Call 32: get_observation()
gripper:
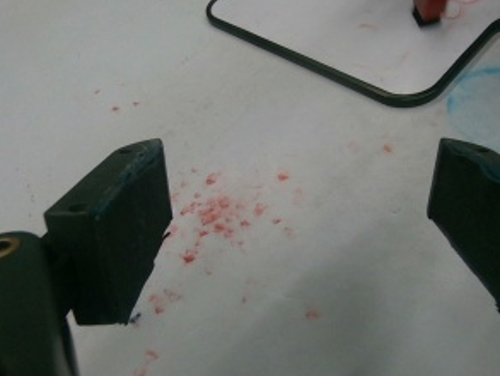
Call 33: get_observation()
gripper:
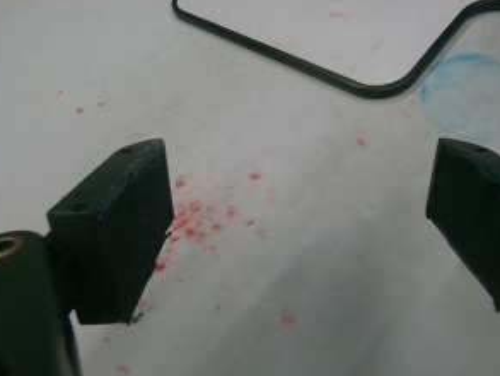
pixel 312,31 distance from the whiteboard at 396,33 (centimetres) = 4.1
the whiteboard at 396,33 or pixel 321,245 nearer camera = pixel 321,245
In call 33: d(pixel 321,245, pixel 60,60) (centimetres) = 19.8
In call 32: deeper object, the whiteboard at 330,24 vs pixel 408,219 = whiteboard at 330,24
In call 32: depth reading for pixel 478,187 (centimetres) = 7.9
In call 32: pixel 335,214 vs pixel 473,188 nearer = pixel 473,188
